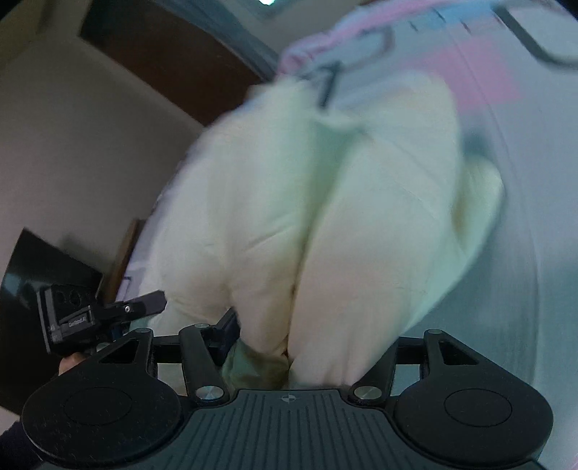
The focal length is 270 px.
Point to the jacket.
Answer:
[325, 217]

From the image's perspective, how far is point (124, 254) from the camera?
1555mm

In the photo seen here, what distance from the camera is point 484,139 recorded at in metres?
0.15

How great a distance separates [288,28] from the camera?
137.0 cm

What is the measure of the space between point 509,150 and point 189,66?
2309 millimetres

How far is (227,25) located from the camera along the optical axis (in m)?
1.29

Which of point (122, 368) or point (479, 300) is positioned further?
point (479, 300)

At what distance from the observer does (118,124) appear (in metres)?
1.77

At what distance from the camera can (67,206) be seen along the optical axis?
4.853 feet

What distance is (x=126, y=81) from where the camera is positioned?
5.785 ft

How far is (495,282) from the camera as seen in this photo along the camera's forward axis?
0.387 feet

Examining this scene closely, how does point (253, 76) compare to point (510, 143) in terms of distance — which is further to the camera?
point (253, 76)

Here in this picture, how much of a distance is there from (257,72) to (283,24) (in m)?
0.44

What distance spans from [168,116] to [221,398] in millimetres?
2651

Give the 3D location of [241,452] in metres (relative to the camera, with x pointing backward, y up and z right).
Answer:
(-0.042, -0.040, -0.010)

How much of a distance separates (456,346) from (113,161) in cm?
236.2

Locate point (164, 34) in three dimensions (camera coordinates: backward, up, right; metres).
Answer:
(-1.395, 1.647, -0.965)

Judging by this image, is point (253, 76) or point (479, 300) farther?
point (253, 76)
